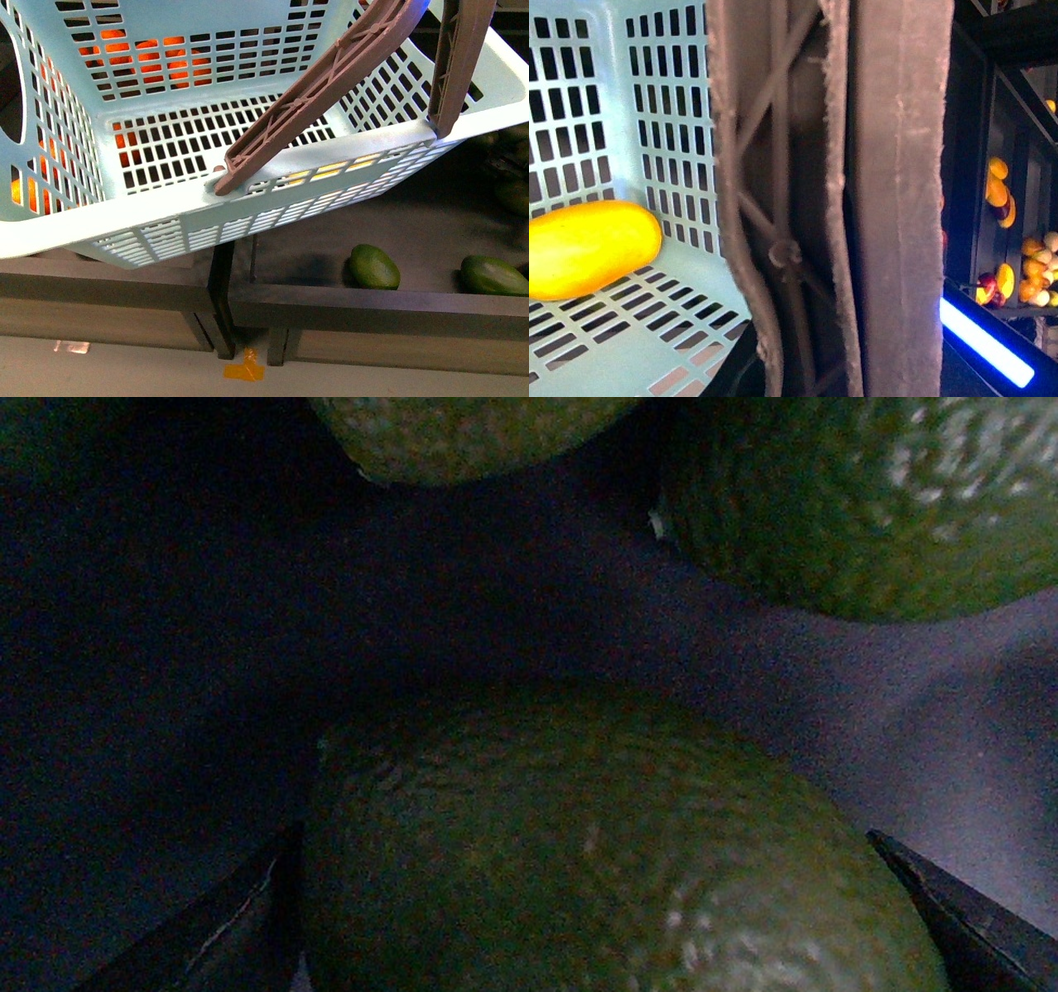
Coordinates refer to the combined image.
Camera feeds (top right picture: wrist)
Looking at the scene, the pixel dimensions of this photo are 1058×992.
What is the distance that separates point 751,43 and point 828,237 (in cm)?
3.4

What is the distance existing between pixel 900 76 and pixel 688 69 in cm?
23.2

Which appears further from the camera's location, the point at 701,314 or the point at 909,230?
the point at 701,314

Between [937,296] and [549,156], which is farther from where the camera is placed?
[549,156]

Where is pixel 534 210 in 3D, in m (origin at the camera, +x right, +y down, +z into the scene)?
(-0.179, 0.009, 0.297)

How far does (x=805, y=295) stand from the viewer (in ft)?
0.241

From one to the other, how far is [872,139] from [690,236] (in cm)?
27.9

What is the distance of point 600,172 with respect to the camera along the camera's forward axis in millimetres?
330

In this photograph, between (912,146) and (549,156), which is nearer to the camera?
(912,146)

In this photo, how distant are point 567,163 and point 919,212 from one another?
0.987ft

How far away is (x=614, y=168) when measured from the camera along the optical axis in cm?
33.8

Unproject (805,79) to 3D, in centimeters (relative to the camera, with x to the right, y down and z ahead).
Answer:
(0.2, -1.9, 7.0)

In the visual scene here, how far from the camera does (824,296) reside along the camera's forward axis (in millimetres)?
71

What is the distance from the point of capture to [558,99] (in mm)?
297

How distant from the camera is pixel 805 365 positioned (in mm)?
72

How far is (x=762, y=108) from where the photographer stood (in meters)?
0.070

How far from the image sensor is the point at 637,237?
31.0 centimetres
